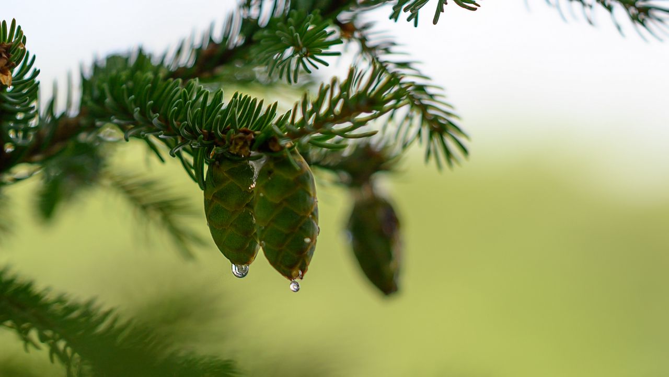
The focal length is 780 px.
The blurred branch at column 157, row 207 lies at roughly 39cm from the camera.
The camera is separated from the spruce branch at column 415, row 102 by 30cm.
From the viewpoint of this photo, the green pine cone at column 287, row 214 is 24cm away.
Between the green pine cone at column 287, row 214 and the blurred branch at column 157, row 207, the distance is 17cm.
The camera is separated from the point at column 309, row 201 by 25cm.
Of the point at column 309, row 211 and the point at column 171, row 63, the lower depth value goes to the point at column 309, row 211.
